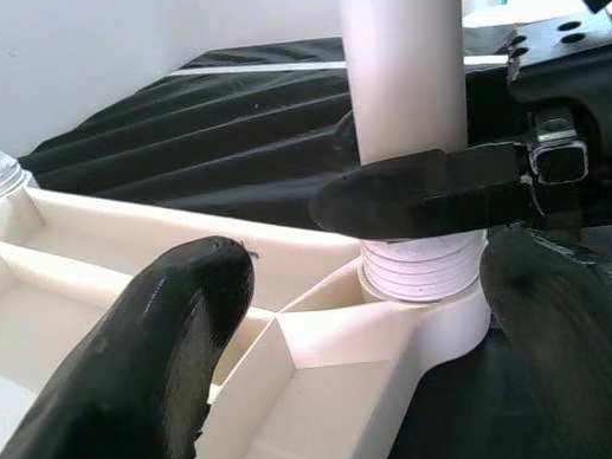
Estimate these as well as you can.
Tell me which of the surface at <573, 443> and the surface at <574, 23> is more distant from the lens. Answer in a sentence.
Seen from the camera, of the surface at <573, 443> and the surface at <574, 23> the further one is the surface at <574, 23>.
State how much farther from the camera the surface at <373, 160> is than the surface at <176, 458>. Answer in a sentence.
The surface at <373, 160> sits deeper in the scene than the surface at <176, 458>, by 0.079 meters.
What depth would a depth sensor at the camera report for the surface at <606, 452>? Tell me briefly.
The depth of the surface at <606, 452> is 0.062 meters.
